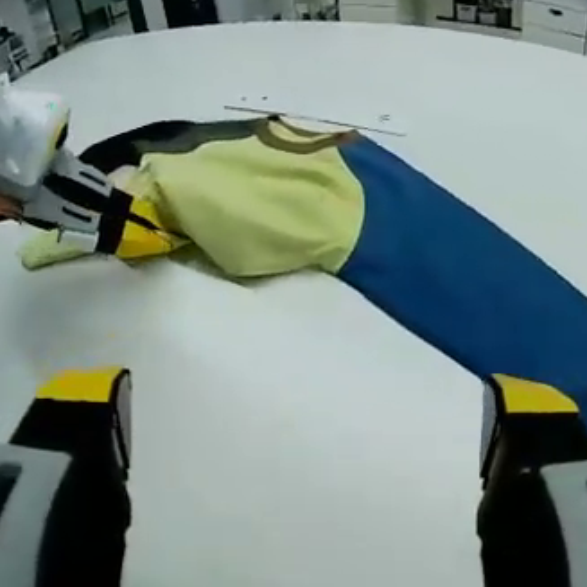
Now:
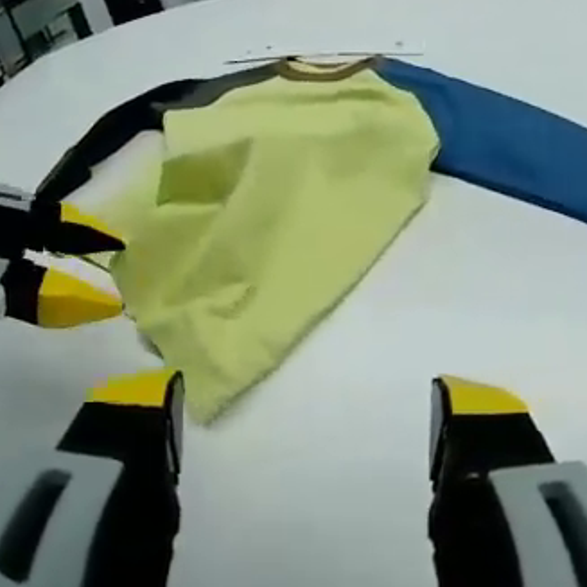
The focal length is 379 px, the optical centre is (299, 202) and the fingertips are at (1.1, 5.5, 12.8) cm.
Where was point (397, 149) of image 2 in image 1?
[315, 246]
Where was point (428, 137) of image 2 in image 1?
[349, 239]
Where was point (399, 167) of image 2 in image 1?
[308, 265]
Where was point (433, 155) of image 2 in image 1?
[345, 260]
